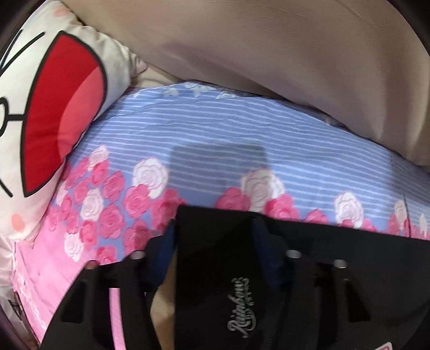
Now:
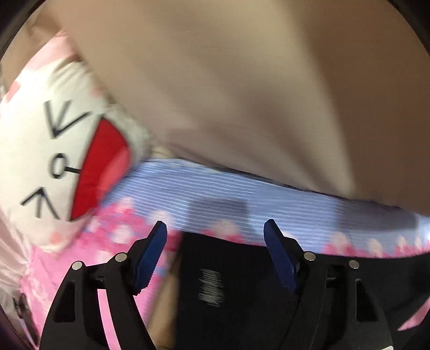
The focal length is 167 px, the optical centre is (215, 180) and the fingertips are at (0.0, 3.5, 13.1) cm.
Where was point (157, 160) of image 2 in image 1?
[147, 89]
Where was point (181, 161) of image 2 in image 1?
[183, 84]
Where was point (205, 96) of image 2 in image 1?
out of view
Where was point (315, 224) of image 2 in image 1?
[374, 187]
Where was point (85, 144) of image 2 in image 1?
[33, 74]
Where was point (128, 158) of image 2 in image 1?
[102, 89]
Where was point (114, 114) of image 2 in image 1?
[80, 30]
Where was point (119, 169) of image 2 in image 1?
[90, 105]
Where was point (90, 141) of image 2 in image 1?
[39, 66]
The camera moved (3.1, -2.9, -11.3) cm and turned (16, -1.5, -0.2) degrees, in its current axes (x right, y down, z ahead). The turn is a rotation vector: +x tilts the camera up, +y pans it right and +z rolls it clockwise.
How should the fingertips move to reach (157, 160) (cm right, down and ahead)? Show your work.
Match in image 1: (147, 89)
Lens distortion: too large to triangulate
Depth by eye ≈ 33.8 cm
Right of the camera ≈ -12.4 cm
Down from the camera ≈ -4.2 cm
From the fingertips = (right, down, depth) − fingertips = (-12.4, -4.2, 33.8) − (0.0, 3.5, 13.1) = (-12.4, -7.7, 20.7) cm
Between the fingers? no
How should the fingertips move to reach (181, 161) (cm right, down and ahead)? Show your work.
Match in image 1: (183, 84)
Lens distortion: too large to triangulate
Depth by eye ≈ 32.9 cm
Right of the camera ≈ -6.8 cm
Down from the camera ≈ -3.9 cm
From the fingertips = (right, down, depth) − fingertips = (-6.8, -3.9, 32.9) − (0.0, 3.5, 13.1) = (-6.8, -7.4, 19.8) cm
Between the fingers? no
